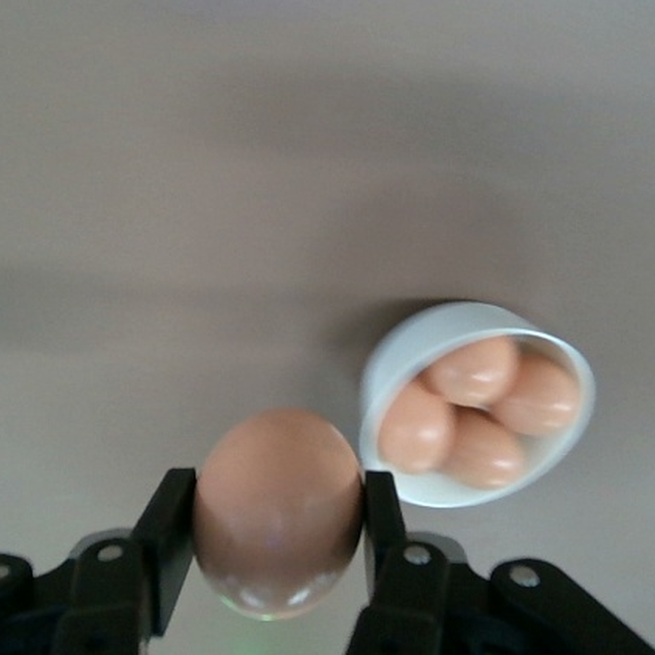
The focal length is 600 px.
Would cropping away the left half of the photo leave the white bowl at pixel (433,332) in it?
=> yes
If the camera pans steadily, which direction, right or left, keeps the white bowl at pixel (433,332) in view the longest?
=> right
